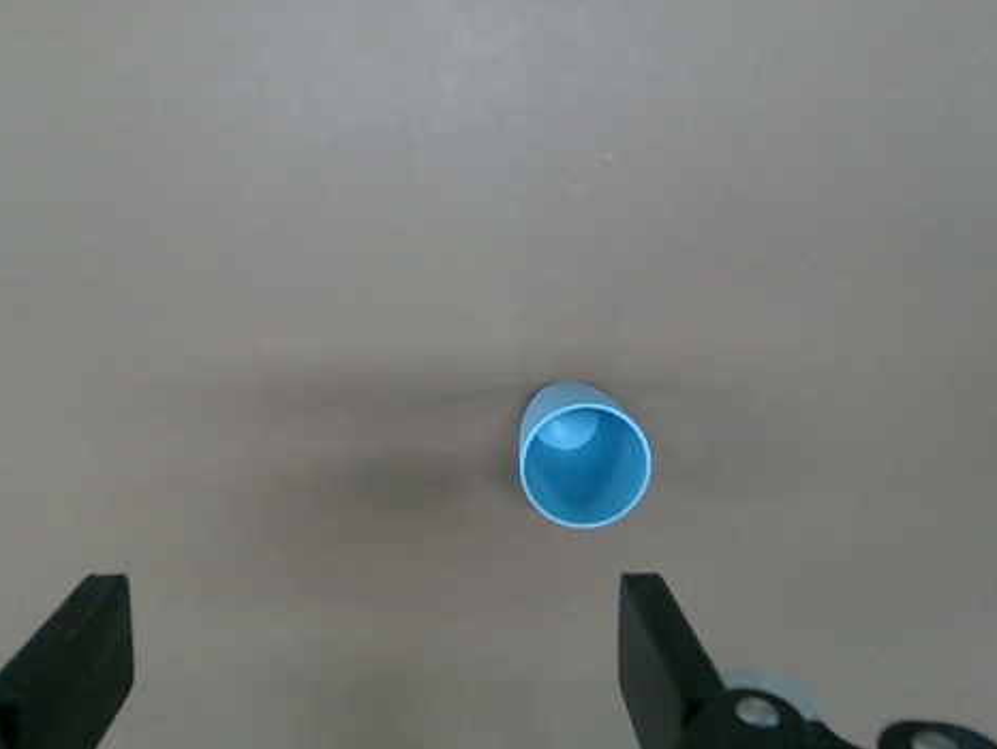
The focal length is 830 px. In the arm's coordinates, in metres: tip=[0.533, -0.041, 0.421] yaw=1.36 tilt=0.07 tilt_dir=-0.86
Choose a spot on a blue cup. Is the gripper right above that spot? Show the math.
Blue cup: at (589, 465)
Where the gripper would land: (443, 278)
Gap right in the image ≈ 0.100 m
Gap up in the image ≈ -0.127 m
Image right, in the arm's axes = (cos(yaw), sin(yaw)) = (cos(1.36), sin(1.36)) = (0.209, 0.978)
Image up, in the arm's axes = (-sin(yaw), cos(yaw)) = (-0.978, 0.209)
Move = gap right * image right + gap up * image up = 0.100 * (0.209, 0.978) + (-0.127) * (-0.978, 0.209) = (0.145, 0.071) m
Target = tip + move = (0.533, -0.041) + (0.145, 0.071) = (0.678, 0.030) m
Length of the move = sqrt(0.145^2 + 0.071^2) = 0.161 m
Lined up (within 0.02 m)? 0.161 >= 0.02, so no
